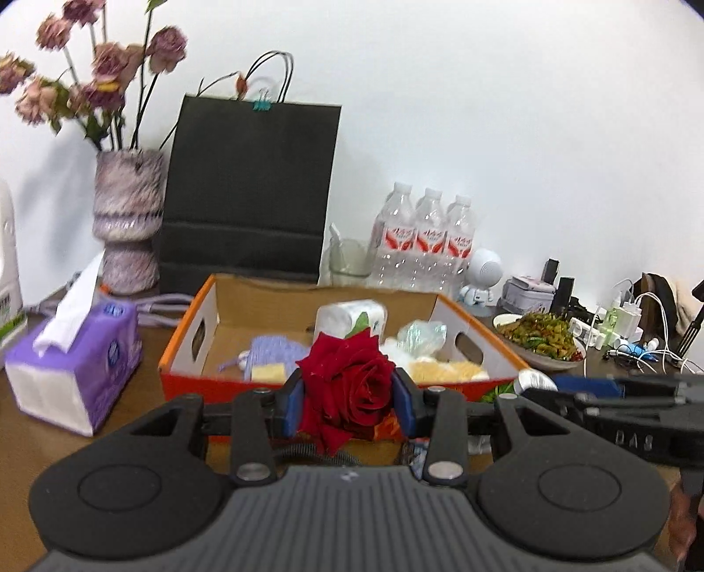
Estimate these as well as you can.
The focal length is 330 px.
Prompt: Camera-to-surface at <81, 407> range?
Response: 7.2 in

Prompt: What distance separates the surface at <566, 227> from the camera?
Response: 27.5 in

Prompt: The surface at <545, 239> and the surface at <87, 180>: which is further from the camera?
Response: The surface at <545, 239>

